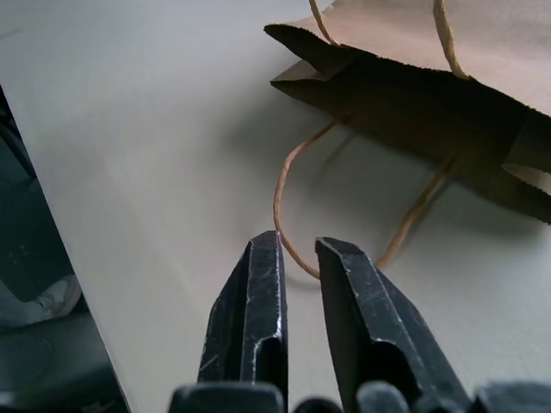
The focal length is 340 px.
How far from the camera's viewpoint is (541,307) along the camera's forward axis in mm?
133

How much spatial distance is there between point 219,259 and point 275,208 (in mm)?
40

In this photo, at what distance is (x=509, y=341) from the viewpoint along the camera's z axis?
128 mm

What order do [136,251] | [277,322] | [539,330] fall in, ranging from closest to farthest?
[277,322] < [539,330] < [136,251]

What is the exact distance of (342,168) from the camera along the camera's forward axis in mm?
192

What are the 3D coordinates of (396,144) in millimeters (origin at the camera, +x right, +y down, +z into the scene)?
(73, -36, 197)

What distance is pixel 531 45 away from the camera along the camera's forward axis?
0.633 feet

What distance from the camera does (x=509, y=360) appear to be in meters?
0.12

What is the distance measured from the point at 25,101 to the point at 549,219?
1.233 ft

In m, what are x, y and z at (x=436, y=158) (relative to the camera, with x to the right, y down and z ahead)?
(0.090, -0.026, 0.185)

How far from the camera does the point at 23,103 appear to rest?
28.7 cm

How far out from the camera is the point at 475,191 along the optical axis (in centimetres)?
16.8

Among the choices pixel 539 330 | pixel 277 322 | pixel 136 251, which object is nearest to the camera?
pixel 277 322

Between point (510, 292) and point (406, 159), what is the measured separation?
0.08m

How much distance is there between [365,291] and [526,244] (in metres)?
0.12

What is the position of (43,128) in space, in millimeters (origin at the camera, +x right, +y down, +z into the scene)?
(-177, -61, 261)

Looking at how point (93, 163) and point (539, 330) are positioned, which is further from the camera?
point (93, 163)

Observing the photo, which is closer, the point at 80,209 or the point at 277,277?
the point at 277,277

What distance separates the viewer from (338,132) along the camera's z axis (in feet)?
0.69

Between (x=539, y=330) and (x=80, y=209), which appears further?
(x=80, y=209)

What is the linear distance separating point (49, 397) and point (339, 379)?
30.6 cm

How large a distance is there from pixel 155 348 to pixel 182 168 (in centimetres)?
10.7

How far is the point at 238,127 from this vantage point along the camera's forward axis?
224mm
